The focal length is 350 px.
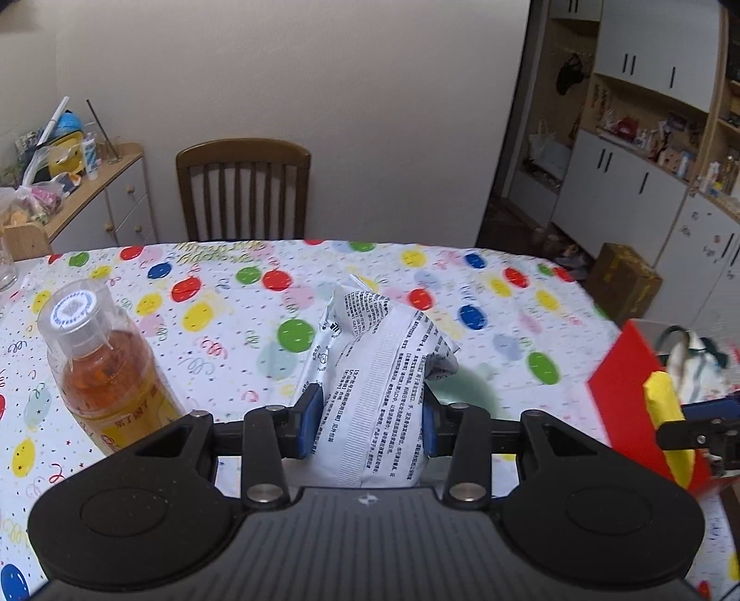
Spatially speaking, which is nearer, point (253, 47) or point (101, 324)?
point (101, 324)

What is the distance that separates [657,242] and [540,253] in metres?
0.949

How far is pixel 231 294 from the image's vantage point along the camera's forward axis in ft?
1.382

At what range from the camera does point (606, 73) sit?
59.09 inches

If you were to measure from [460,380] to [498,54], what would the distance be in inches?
46.20

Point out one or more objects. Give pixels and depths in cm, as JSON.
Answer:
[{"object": "wooden chair", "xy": [243, 151], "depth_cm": 95.8}, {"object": "sideboard", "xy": [93, 194], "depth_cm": 61.2}, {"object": "white printed soft packet", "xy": [379, 393], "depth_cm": 12.7}, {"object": "balloon-print table", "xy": [231, 296], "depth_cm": 41.9}]

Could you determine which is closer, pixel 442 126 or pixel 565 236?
pixel 442 126

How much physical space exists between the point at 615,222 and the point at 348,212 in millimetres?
1768

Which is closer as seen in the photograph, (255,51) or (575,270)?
(255,51)

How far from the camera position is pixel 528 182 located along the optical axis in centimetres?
260.8

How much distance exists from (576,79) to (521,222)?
143.5 cm

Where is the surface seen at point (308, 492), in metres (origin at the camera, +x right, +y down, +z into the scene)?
(-0.011, 0.036, 0.061)

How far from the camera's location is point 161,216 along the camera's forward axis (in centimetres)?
105.4

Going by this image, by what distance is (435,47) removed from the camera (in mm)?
880

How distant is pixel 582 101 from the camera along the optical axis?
6.754 feet

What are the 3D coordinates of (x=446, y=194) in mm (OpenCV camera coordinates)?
(306, -434, 1255)

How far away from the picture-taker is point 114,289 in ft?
1.314

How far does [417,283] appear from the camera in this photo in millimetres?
487
